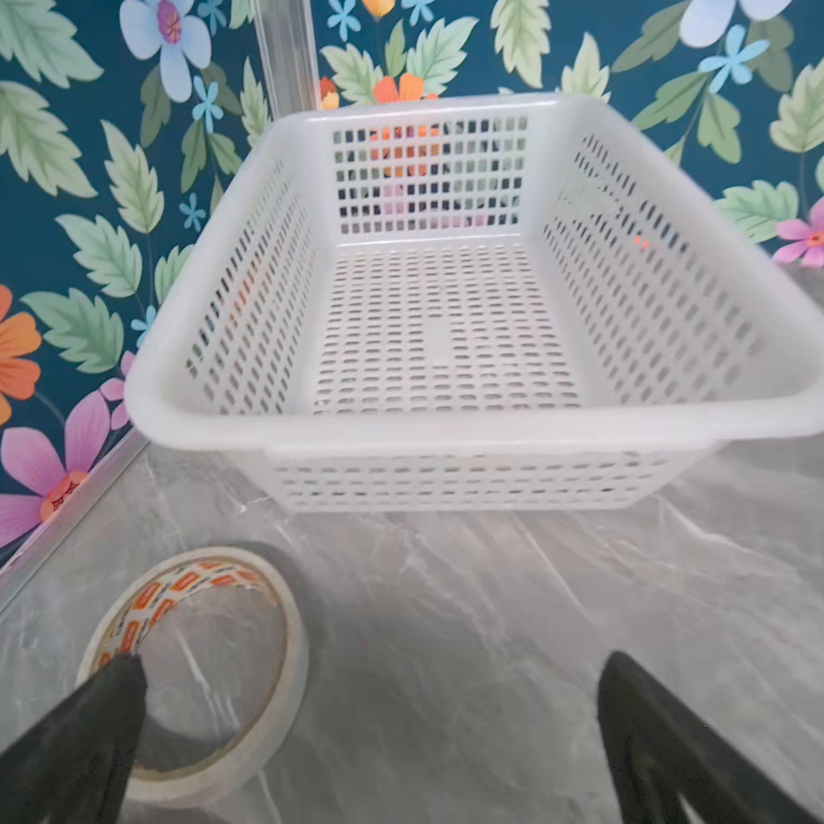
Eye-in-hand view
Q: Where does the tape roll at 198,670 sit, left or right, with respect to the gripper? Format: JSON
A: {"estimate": "left"}
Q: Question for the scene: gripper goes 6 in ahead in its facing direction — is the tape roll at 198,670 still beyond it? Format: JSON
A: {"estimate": false}
